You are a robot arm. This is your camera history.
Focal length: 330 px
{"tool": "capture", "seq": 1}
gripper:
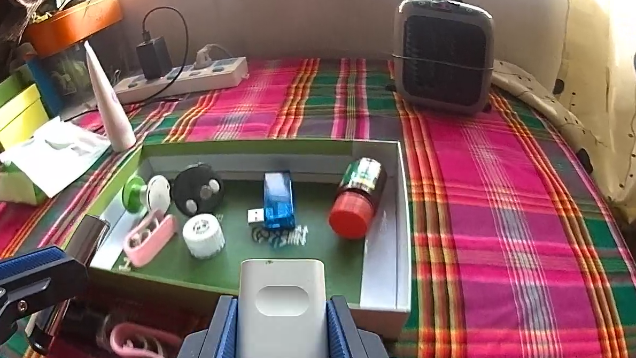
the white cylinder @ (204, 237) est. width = 2.7 cm
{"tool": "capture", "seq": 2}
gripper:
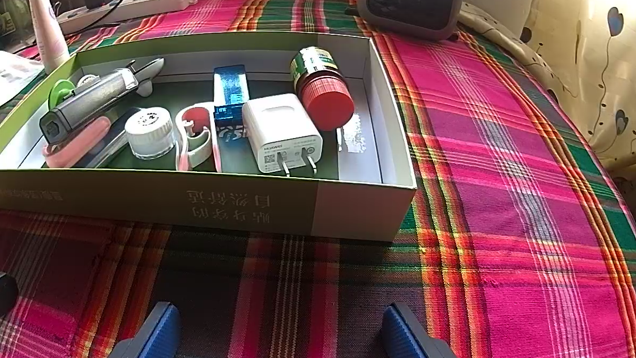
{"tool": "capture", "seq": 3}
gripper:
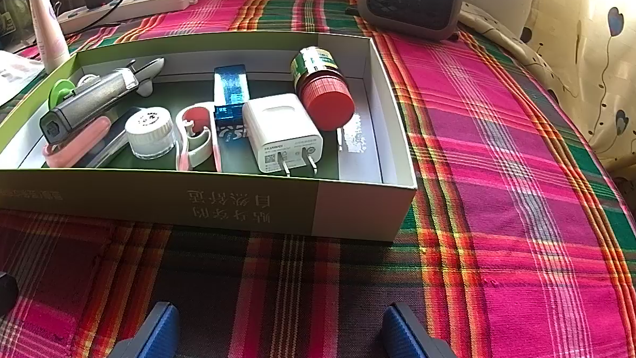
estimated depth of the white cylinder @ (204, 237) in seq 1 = 22.2 cm
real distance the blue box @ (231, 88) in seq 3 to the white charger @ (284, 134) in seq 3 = 6.1 cm
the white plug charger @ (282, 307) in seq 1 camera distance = 11.3 cm
